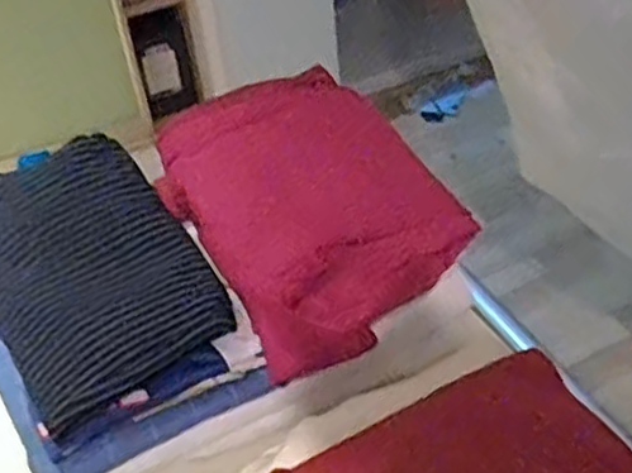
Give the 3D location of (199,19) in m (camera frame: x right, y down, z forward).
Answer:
(-0.212, -0.395, 1.534)

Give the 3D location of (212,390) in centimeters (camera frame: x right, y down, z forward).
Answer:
(-8.1, 12.0, 65.8)

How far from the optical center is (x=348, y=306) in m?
0.63

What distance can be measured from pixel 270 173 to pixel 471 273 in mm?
899

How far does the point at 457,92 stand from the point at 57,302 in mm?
1271

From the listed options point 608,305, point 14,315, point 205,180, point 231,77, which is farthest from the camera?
point 231,77

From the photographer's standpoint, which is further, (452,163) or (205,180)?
(452,163)

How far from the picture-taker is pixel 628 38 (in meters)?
0.75

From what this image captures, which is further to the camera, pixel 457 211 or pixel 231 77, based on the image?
pixel 231 77

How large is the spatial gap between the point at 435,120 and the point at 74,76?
73.3 cm

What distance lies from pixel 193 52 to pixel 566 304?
2.755 ft

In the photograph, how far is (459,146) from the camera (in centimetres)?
168.3

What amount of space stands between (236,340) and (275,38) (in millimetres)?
941

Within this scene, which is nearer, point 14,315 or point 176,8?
point 14,315

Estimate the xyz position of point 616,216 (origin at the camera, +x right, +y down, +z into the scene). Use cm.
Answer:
(32.2, -2.1, 89.6)

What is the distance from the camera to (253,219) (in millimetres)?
684

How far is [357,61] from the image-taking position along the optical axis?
1787mm

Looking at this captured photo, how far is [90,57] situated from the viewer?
5.277 feet

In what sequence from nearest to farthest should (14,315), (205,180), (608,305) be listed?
(14,315)
(205,180)
(608,305)

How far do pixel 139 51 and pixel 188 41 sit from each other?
0.391ft

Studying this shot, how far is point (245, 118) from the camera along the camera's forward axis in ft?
2.43

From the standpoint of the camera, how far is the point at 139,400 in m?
0.62

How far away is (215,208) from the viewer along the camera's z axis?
0.70m
